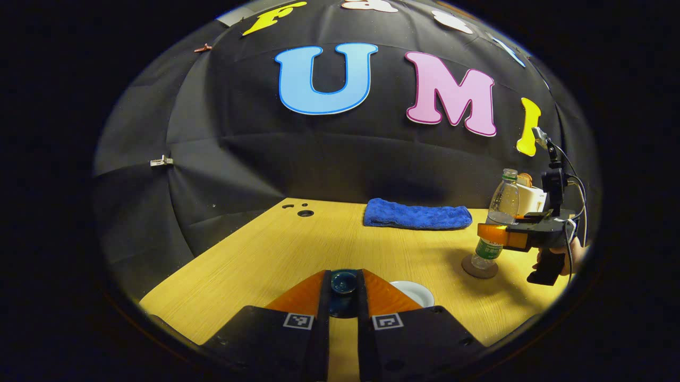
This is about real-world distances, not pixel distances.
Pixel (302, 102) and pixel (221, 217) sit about 61.6 cm from each other.
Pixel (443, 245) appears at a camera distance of 33.7 cm.
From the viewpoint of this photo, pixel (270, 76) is 40.0 cm away.
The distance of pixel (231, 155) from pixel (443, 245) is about 78.8 cm.
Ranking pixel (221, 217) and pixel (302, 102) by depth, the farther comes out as pixel (221, 217).
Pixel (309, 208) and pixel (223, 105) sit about 58.6 cm from each other.
